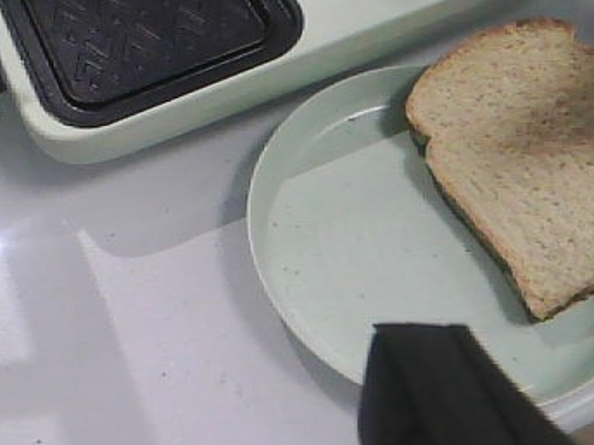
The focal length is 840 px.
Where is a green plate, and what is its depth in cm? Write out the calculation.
Pixel: (361, 247)
Edges: (277, 132), (574, 387)
Size in pixels = √((574 − 277)² + (387 − 132)²) = 391 px
Physical size ≈ 17.6 cm
Depth = focal length × physical size ÷ size in pixels = 840 × 17.6 ÷ 391 = 37.8 cm
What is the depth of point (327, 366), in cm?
38.7
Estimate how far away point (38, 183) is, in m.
0.448
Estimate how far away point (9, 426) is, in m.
0.384
